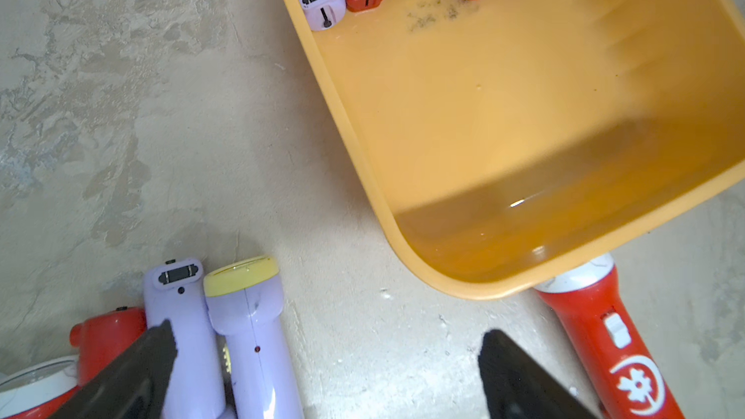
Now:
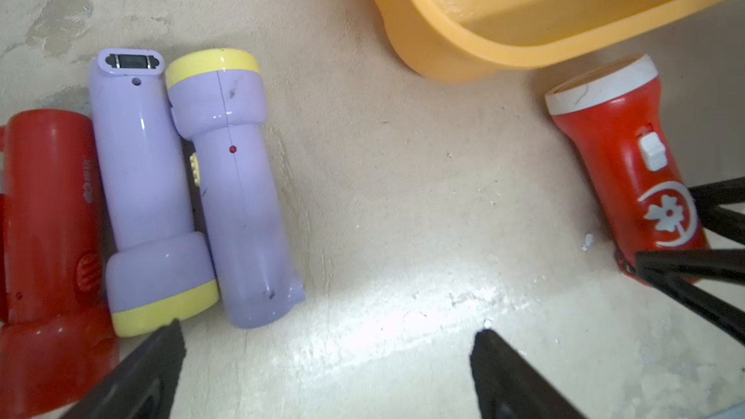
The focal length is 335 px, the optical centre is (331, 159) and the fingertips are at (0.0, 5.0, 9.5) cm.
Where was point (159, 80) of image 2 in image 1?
[198, 284]
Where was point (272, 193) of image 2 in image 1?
[291, 385]
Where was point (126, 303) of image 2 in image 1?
out of view
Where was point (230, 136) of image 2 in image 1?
[255, 336]
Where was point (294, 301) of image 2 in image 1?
out of view
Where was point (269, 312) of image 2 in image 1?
out of view
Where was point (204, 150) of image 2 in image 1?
[235, 348]
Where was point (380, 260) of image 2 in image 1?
[384, 418]
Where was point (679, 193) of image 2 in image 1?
[645, 366]
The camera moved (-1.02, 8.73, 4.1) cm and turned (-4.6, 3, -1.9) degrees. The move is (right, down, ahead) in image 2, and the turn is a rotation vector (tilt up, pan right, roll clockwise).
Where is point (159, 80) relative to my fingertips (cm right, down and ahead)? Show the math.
Same point in image 1: (198, 284)
Lens distortion: small, but non-square pixels can throw off triangulation
Depth by eye ≈ 16.1 cm
Right of the camera ≈ -8.3 cm
Down from the camera ≈ -3.6 cm
From the fingertips = (right, down, depth) − fingertips = (-8.3, -3.6, 16.1) − (0.0, 5.0, 9.5) = (-8.3, -8.6, 6.6) cm
Would closing now pinch that exact spot? no
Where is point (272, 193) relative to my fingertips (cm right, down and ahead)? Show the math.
Same point in image 1: (291, 385)
Lens distortion: small, but non-square pixels can throw off triangulation
Depth by eye ≈ 16.0 cm
Right of the camera = (x − centre x) × depth / focal length = (272 − 331) × 16.0 / 335 = -2.8 cm
Down from the camera = (y − centre y) × depth / focal length = (193 − 159) × 16.0 / 335 = 1.6 cm
From the fingertips = (right, down, depth) − fingertips = (-2.8, 1.6, 16.0) − (0.0, 5.0, 9.5) = (-2.8, -3.4, 6.5) cm
Would closing now pinch that exact spot? no
